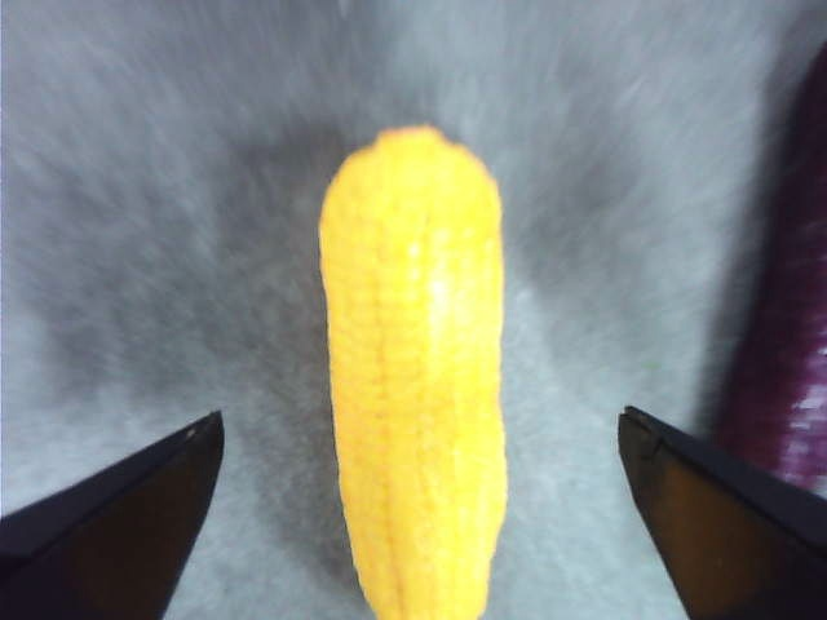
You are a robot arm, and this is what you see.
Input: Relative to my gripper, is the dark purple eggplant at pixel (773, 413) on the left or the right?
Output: right
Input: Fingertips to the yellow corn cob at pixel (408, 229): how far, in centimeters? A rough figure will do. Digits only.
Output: 5
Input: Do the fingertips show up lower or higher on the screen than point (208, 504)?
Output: higher
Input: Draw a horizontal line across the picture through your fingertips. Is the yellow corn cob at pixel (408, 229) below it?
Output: no
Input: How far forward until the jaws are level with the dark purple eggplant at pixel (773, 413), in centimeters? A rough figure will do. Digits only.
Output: 3
